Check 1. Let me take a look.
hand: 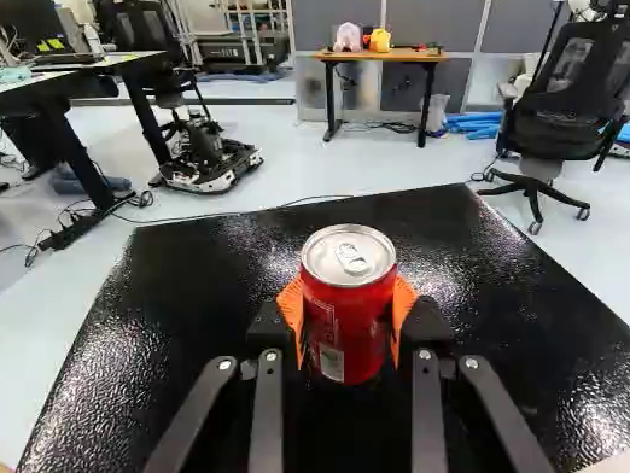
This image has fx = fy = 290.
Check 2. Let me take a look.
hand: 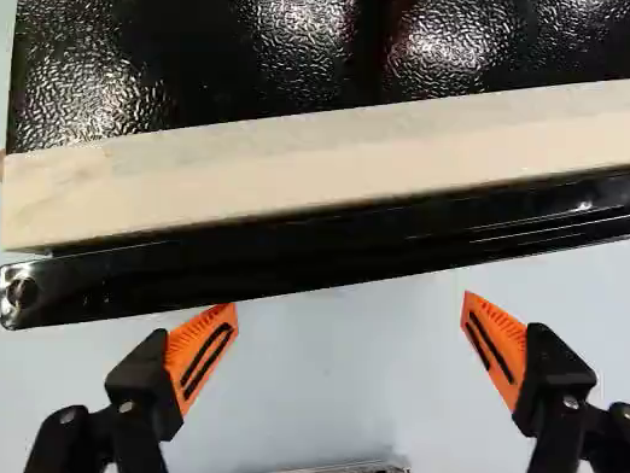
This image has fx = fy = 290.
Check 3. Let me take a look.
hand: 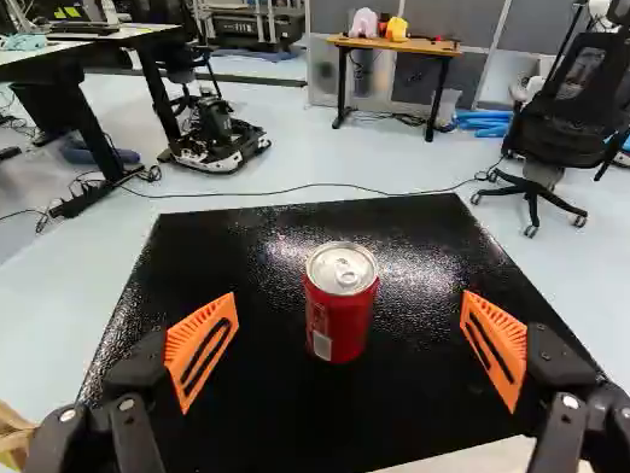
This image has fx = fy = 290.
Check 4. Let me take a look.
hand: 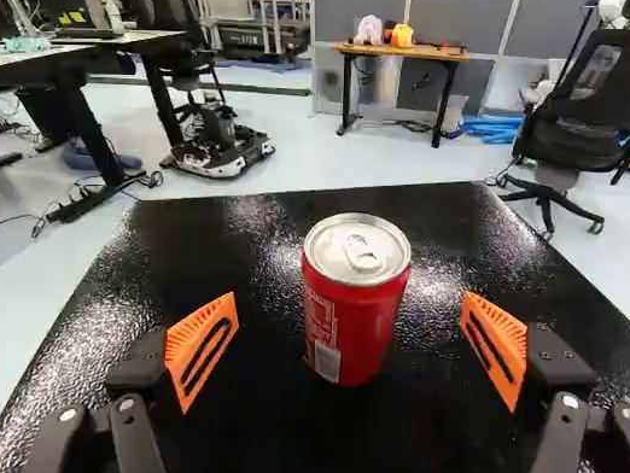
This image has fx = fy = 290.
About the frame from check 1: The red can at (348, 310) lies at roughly 0.16 m from the camera.
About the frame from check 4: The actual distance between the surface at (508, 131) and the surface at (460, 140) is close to 0.43 m.
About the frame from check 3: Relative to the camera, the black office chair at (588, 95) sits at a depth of 1.18 m.
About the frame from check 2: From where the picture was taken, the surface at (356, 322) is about 0.89 m away.
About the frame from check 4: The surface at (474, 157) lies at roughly 2.29 m from the camera.
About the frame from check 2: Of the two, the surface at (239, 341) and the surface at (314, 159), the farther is the surface at (239, 341).
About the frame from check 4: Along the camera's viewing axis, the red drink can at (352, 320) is 0.14 m out.
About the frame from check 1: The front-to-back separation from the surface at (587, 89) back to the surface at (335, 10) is 1.26 m.
